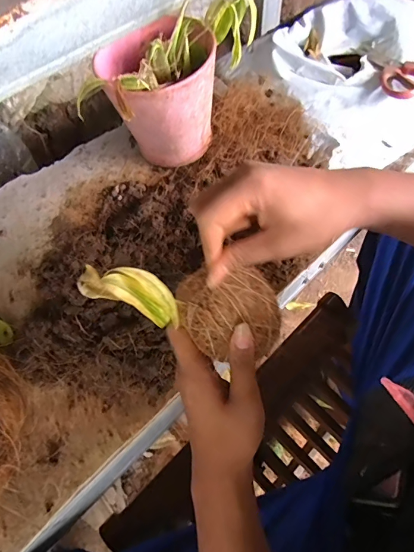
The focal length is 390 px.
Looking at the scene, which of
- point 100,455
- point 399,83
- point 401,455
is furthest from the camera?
point 399,83

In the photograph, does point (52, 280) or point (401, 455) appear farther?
point (52, 280)

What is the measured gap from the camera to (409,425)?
14.50 inches

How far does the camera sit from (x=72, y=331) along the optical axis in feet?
1.46

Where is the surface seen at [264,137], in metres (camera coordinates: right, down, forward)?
(0.084, -0.200, 0.571)

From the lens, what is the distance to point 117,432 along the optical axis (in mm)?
404

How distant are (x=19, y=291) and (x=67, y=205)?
142 mm

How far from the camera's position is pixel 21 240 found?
528 millimetres

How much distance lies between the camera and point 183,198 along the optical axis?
546 millimetres

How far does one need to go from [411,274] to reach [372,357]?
120mm

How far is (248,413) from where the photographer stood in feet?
1.02

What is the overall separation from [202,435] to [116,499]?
2.232 feet

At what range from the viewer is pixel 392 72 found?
0.59 metres

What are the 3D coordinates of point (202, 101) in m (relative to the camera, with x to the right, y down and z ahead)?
(-0.006, -0.221, 0.500)

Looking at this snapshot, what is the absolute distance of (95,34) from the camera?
0.44m

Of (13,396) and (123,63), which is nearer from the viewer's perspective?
(13,396)

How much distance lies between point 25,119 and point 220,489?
3.121 feet

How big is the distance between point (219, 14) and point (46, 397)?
536 mm

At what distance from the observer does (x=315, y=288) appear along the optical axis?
1.12 m

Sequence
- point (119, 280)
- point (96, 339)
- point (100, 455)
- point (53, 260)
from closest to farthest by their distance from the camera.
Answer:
point (119, 280) → point (100, 455) → point (96, 339) → point (53, 260)

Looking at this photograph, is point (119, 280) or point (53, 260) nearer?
point (119, 280)

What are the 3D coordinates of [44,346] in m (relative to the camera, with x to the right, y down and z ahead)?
(-0.174, 0.076, 0.424)

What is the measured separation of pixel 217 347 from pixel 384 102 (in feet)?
1.59
